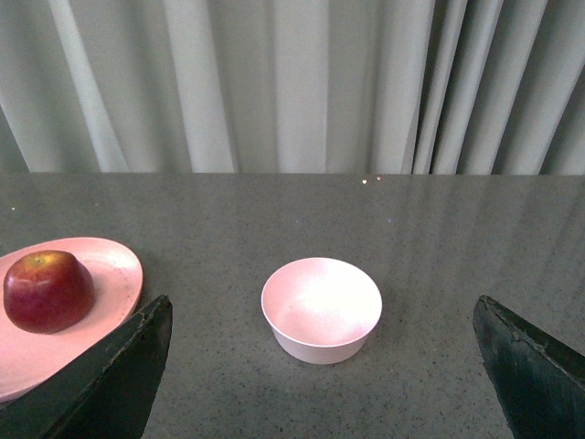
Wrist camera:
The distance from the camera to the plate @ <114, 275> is 47 centimetres.
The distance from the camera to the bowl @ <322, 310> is 43 centimetres.
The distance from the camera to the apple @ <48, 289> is 37 centimetres.
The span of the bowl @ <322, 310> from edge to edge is 12 centimetres.
